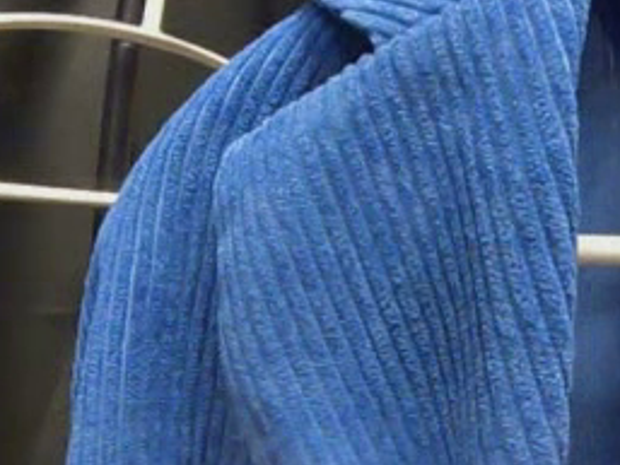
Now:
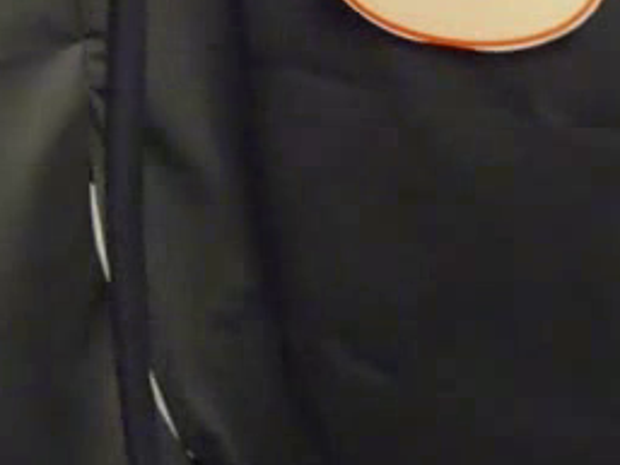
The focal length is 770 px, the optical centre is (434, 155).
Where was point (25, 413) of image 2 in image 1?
out of view
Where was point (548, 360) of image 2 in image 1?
out of view
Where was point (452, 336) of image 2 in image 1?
out of view
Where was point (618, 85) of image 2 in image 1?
out of view
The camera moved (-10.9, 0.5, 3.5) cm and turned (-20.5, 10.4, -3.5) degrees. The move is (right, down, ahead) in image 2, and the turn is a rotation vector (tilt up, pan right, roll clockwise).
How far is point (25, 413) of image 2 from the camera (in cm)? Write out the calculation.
Match in image 1: out of view, so can't triangulate
Estimated depth ≈ 70.9 cm
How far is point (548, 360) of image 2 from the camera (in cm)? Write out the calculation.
Match in image 1: out of view, so can't triangulate
Estimated depth ≈ 83.6 cm
